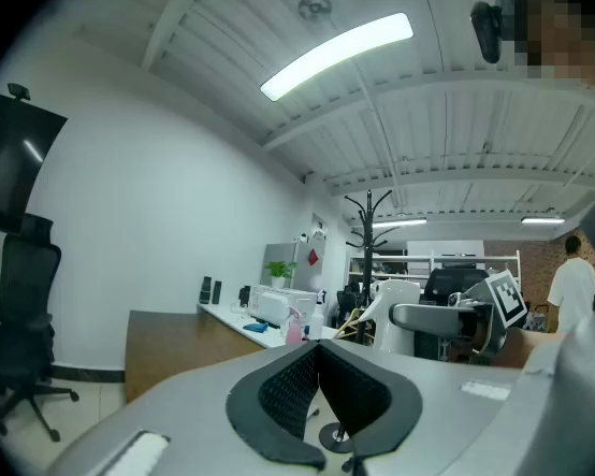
camera distance difference the point at (329, 285) vs the point at (280, 201): 0.65m
farther item, the point at (292, 329) vs the point at (304, 313): the point at (304, 313)
closest between the point at (193, 130) and the point at (279, 308): the point at (279, 308)
Distance (the point at (279, 308), the point at (227, 290)): 0.82m
